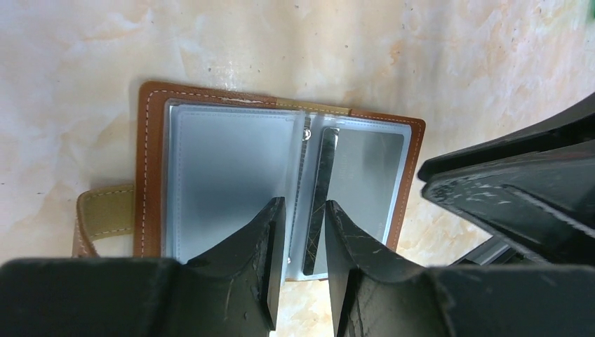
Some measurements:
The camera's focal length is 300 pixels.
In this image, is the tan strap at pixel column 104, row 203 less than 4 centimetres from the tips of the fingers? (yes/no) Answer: no
